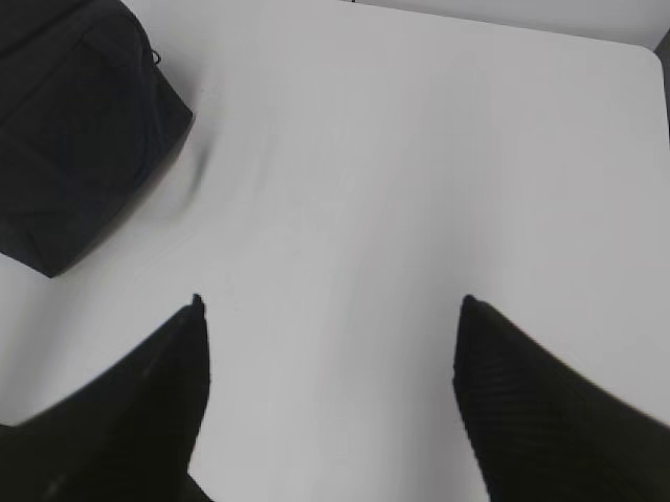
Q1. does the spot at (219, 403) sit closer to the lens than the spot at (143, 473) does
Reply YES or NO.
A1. NO

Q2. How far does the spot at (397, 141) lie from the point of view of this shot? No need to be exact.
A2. around 58 cm

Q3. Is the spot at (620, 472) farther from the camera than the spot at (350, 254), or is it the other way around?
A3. the spot at (350, 254)

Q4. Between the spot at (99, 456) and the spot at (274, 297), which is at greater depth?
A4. the spot at (274, 297)

